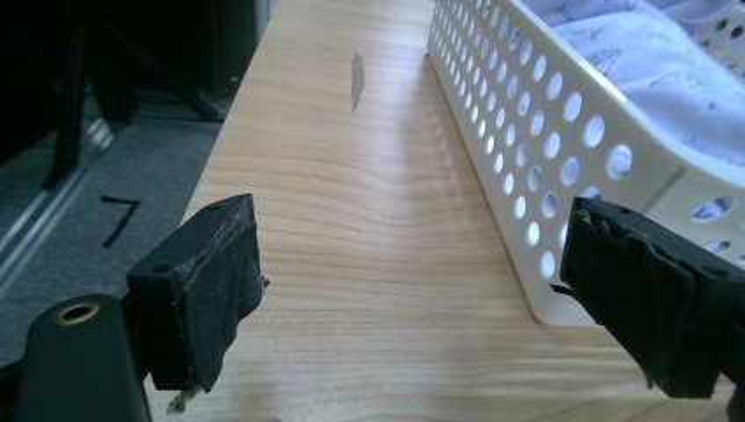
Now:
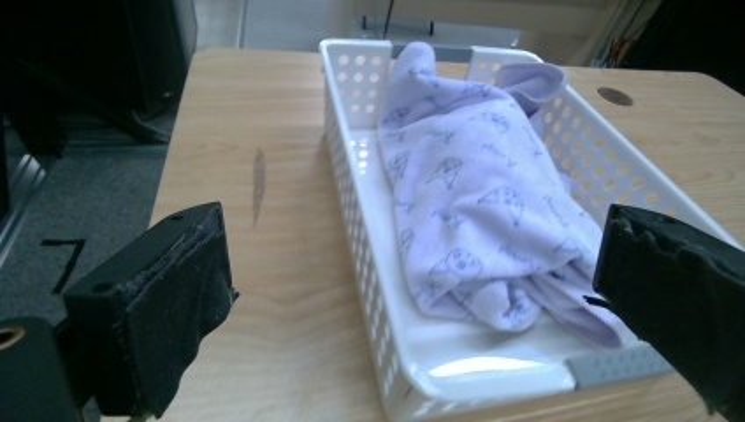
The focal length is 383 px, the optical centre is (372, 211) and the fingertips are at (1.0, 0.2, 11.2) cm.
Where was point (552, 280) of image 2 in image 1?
out of view
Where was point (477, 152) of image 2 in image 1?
[641, 39]
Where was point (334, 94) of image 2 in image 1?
out of view
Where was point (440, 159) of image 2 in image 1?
[585, 54]
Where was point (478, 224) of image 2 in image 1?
[651, 111]
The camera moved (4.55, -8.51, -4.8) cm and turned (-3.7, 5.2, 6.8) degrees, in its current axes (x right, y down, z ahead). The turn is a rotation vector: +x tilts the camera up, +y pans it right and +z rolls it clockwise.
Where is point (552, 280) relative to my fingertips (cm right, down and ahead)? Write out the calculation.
Match in image 1: out of view, so can't triangulate
Estimated depth ≈ 23.5 cm
Right of the camera = (x - centre x) · depth / focal length = (552 - 372) · 23.5 / 383 = 11.0 cm
Down from the camera = (y - centre y) · depth / focal length = (280 - 211) · 23.5 / 383 = 4.2 cm
From the fingertips = (right, down, depth) - fingertips = (11.0, 4.2, 23.5) - (1.0, 0.2, 11.2) = (10.0, 4.0, 12.3) cm
If I closed now, would that point be between the fingertips? no
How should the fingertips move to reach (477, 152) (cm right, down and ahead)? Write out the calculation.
Match in image 1: (641, 39)
Lens distortion: small
Without the rotation = (641, 39) rotated by (3.7, -5.2, -6.8) degrees = (577, -9)
Shift in y = -9 - 152 = -161 px
Pixels from centre = -9 - 211 = -220 px
Depth = (focal length · move down - pixels from centre · move ahead) / shift = (383 · (-8.51) - (-220) · (-4.8)) / (-161) = (-3259.33 - 1056) / (-161) = -4315.33 / (-161) = 26.8 cm
Right of the camera = (x - centre x) · depth / focal length = (477 - 372) · 26.8 / 383 = 7.3 cm
Down from the camera = (y - centre y) · depth / focal length = (152 - 211) · 26.8 / 383 = -4.1 cm
From the fingertips = (right, down, depth) - fingertips = (7.3, -4.1, 26.8) - (1.0, 0.2, 11.2) = (6.3, -4.3, 15.6) cm
If I closed now, would that point be between the fingertips? no
